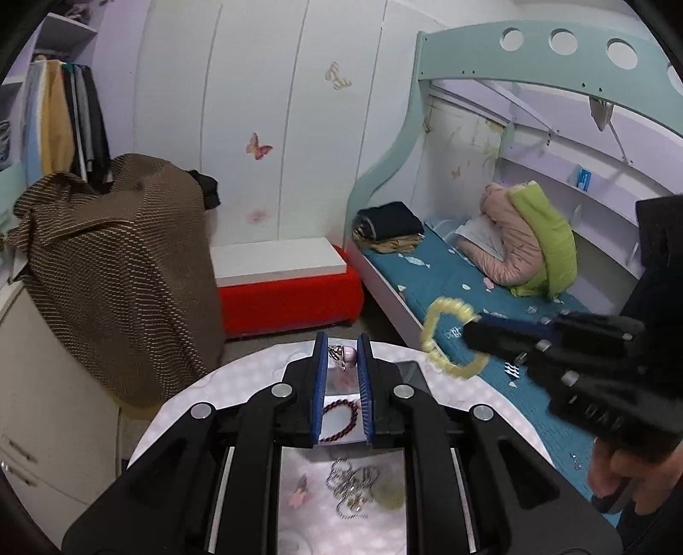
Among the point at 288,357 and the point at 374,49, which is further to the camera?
the point at 374,49

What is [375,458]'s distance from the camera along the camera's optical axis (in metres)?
0.252

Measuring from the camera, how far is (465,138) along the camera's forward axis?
1382mm

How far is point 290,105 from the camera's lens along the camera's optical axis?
1003 millimetres

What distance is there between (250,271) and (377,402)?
1.085 m

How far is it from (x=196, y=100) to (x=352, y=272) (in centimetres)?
109.7

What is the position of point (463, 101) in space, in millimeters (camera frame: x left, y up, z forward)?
(-741, 1052, 1215)

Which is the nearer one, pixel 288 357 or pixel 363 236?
pixel 288 357

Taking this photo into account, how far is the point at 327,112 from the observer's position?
1.080 m

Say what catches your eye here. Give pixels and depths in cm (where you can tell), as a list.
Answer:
- pale bead bracelet [444,337]
- table [239,376]: 32.6 cm

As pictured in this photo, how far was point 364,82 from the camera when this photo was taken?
103.8 cm

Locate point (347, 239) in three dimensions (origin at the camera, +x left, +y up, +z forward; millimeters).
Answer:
(-31, 195, 1455)

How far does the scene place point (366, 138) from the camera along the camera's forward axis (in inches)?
47.91

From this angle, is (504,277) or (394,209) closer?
(504,277)

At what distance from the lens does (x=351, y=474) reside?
232mm

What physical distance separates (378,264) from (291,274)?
399mm

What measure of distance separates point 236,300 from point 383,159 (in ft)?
3.349

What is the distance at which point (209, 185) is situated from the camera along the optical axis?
0.926m
